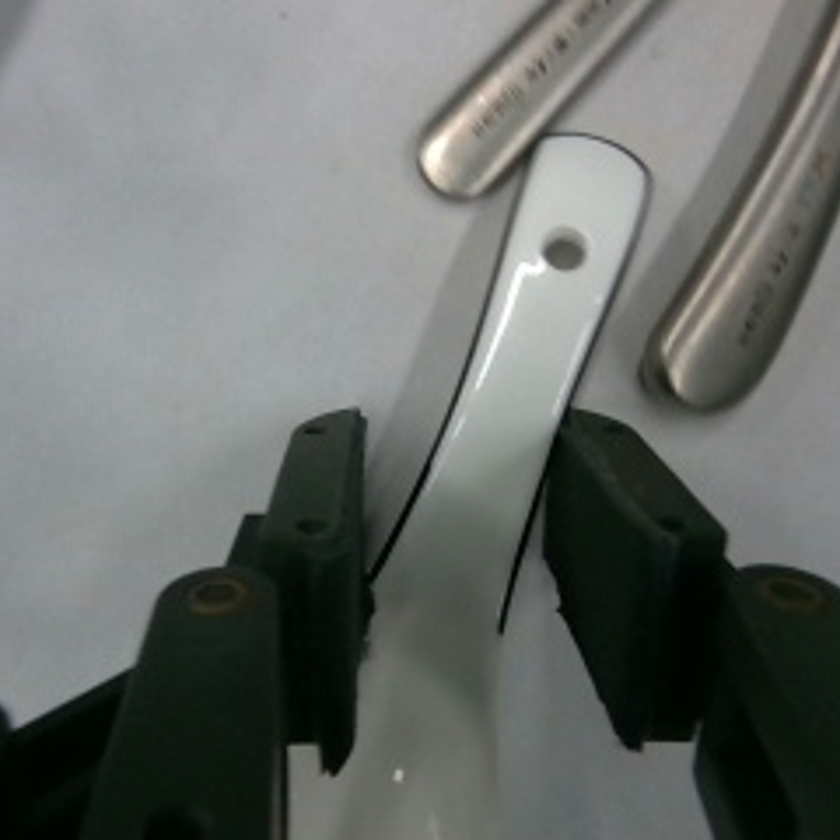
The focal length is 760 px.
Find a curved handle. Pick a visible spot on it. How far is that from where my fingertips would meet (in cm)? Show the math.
Where the fingertips would meet: at (460, 471), depth ~ 11.4 cm
Curved handle: at (722, 327), depth ~ 10.9 cm
Ahead = object depth - fingertip depth = 10.9 - 11.4 = -0.5 cm
Right of the fingertips ~ 3.7 cm
Down from the fingertips ~ -2.1 cm
Total distance = sqrt(ahead**2 + right**2 + down**2) = sqrt((-0.5)**2 + 3.7**2 + (-2.1)**2) = 4.3 cm
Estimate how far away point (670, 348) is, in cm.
10.8
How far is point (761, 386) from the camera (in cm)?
11.1
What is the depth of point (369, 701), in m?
0.093
